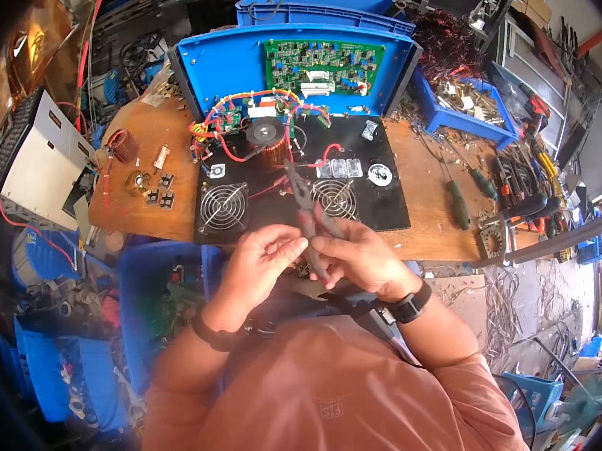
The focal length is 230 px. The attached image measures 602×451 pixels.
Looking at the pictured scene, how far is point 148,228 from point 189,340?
0.233 metres

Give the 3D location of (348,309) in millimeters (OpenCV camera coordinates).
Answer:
(111, 200, 519)

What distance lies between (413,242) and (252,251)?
31.3 centimetres

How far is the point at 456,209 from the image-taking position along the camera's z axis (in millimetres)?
424

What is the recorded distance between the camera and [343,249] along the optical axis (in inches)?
9.94

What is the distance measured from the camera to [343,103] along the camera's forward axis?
0.434 meters

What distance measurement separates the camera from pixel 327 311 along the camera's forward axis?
51.2cm

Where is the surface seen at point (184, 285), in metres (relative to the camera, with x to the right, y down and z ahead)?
(-0.511, 0.260, 0.897)

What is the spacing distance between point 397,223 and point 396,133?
9.27 inches

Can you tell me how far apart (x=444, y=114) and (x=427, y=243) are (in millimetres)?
323

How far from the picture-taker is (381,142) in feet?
1.444

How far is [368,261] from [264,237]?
0.119 meters

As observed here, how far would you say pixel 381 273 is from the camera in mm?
248

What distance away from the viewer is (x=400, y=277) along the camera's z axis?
250 millimetres

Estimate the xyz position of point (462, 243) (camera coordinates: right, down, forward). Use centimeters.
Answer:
(34.4, 4.1, 40.8)

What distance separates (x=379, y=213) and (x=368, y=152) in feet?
0.418

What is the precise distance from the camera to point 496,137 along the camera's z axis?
17.45 inches

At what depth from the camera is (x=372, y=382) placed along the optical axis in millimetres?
220
